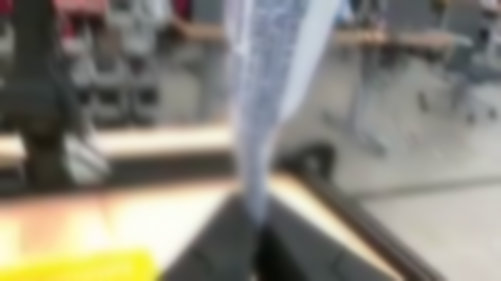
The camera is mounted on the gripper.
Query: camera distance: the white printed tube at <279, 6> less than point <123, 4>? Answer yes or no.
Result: Yes.
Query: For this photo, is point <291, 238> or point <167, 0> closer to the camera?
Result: Going with point <291, 238>.
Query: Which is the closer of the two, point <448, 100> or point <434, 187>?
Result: That's point <434, 187>.
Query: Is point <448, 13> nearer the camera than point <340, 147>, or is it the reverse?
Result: Point <340, 147>, I think.
